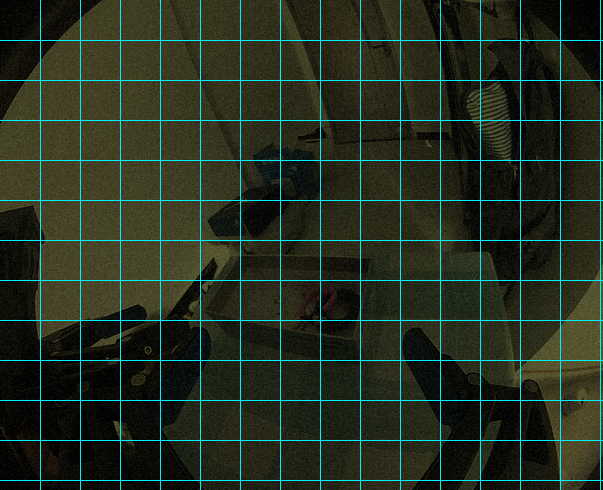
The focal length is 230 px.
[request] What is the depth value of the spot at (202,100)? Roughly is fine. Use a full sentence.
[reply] The camera sees the spot at (202,100) at a depth of 92 centimetres.
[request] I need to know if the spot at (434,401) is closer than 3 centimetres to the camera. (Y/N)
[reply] N
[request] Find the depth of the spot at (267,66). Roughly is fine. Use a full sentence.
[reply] From the viewpoint of this photo, the spot at (267,66) is 131 centimetres away.
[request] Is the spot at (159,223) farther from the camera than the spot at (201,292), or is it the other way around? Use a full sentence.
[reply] Comparing the spot at (201,292) and the spot at (159,223), the more distant object is the spot at (201,292).
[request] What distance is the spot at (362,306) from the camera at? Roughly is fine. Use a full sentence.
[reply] The camera depth at the spot at (362,306) is 20 centimetres.
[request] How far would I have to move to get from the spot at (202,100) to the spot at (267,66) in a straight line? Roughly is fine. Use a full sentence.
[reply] The spot at (202,100) and the spot at (267,66) sit about 80 centimetres from each other.
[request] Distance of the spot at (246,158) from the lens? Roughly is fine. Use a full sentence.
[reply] As far as I can tell, the spot at (246,158) is 130 centimetres from the camera.
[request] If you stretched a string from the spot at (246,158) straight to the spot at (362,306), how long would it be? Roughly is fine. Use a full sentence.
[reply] Taking depth into account, the spot at (246,158) and the spot at (362,306) are 136 centimetres apart.
